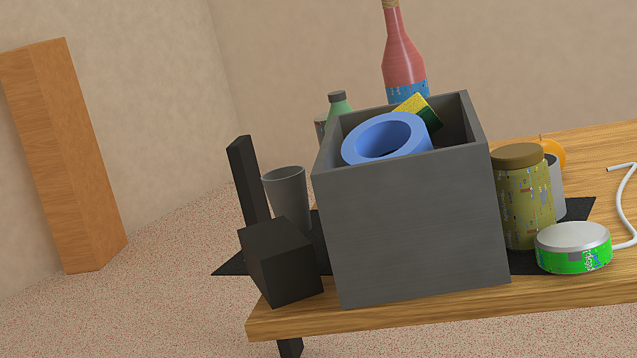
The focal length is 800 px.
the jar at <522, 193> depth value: 96.0 centimetres
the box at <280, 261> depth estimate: 98.2 centimetres
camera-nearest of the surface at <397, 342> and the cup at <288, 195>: The cup at <288, 195>
